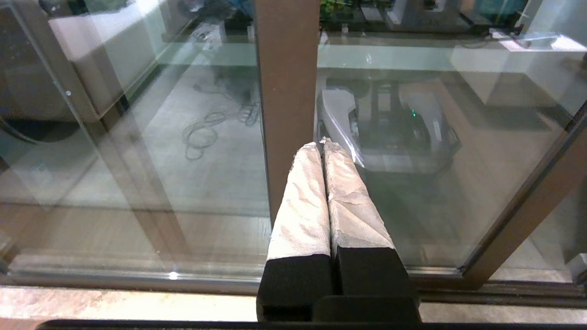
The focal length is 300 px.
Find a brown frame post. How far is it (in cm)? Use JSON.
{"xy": [287, 91], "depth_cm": 43.7}
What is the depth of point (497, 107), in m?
0.532
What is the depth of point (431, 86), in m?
0.504
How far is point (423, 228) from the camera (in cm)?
82.8
